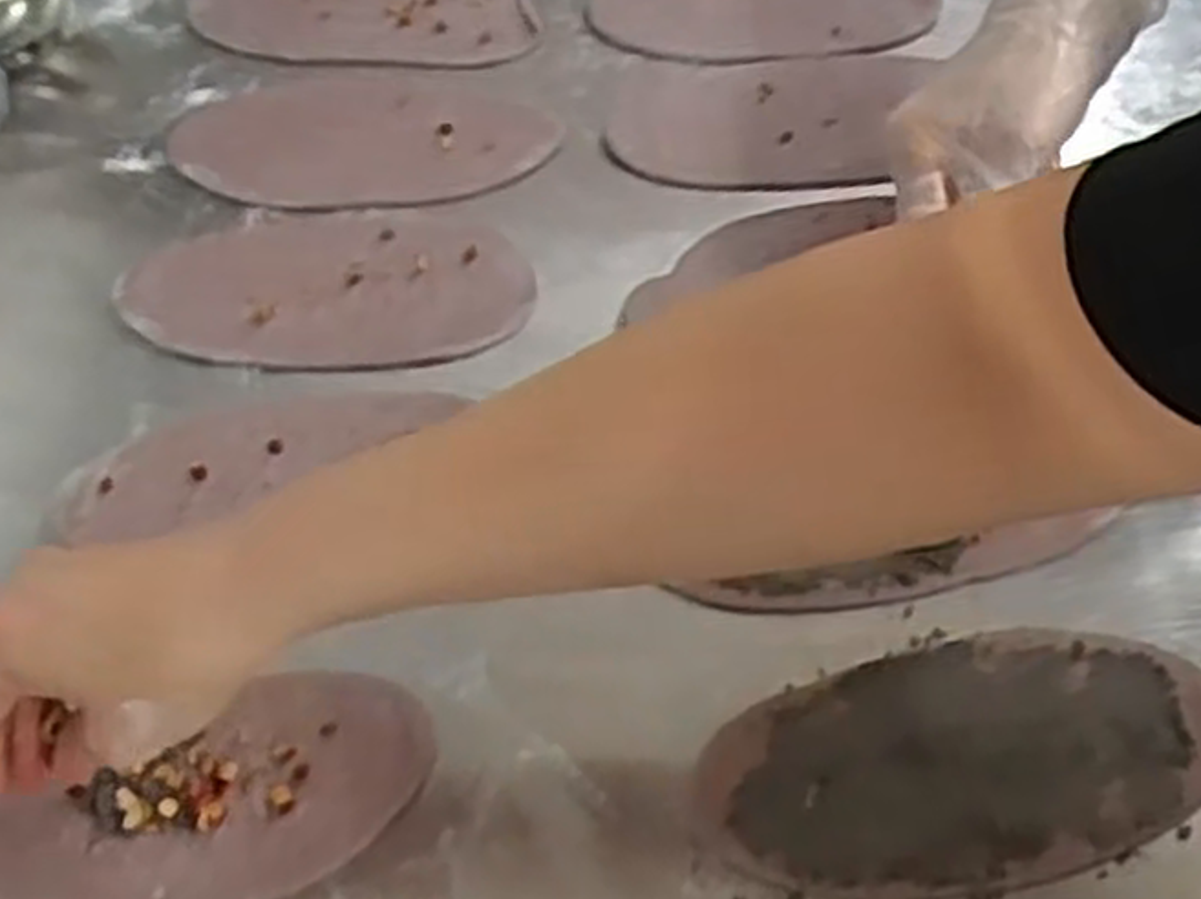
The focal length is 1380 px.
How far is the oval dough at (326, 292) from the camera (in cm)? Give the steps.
Edge pixels: (113, 292), (536, 292)
Physical span ≈ 19.2 cm
Apparent span = 536 − 113 = 423 px
Depth = focal length × physical span ÷ apparent span = 1380 × 19.2 ÷ 423 = 62.6 cm
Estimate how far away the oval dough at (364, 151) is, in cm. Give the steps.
Edge pixels: (165, 141), (561, 141)
Physical span ≈ 19.7 cm
Apparent span = 561 − 165 = 396 px
Depth = focal length × physical span ÷ apparent span = 1380 × 19.7 ÷ 396 = 68.7 cm
